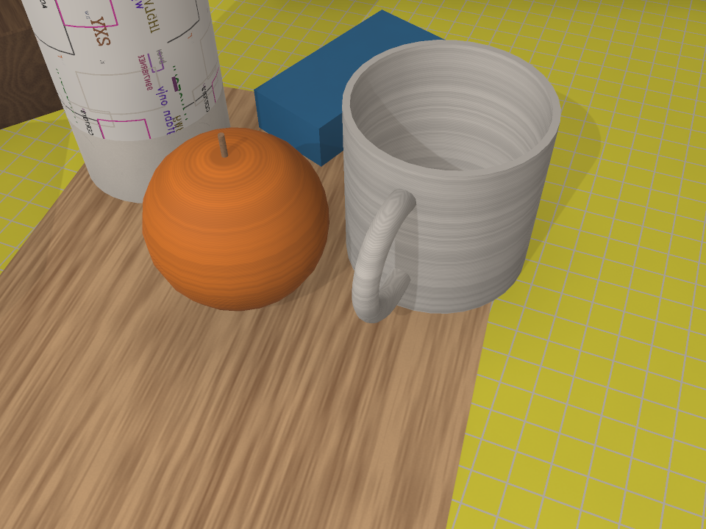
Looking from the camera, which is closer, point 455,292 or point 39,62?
point 455,292

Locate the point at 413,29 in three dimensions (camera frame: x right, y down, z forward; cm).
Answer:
(3.4, -13.2, 41.6)

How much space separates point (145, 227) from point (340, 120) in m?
0.125

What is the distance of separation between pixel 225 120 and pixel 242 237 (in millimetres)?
117

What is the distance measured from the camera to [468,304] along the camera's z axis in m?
0.318

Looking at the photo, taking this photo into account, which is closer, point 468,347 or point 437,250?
point 437,250

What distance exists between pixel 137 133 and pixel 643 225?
23.9 centimetres

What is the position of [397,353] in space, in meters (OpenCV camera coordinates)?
(0.018, 0.037, 0.308)

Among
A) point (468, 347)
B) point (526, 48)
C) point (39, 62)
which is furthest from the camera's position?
point (526, 48)

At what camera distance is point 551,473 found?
0.899 ft

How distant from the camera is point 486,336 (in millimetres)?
313

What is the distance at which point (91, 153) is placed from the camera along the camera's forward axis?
13.82 inches

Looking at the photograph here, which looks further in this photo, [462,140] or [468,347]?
[462,140]

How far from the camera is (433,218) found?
276mm

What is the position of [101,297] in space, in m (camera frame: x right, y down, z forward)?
(-0.111, 0.015, 0.329)

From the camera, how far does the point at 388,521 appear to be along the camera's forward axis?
10.35 inches

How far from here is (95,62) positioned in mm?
304

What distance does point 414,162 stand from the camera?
0.360 m

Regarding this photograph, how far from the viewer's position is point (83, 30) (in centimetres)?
29.2

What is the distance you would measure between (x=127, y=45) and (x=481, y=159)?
0.164 m

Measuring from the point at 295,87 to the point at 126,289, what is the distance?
0.443 ft

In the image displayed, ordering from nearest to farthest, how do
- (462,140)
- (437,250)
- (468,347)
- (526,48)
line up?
(437,250) < (468,347) < (462,140) < (526,48)

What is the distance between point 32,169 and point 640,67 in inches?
13.50
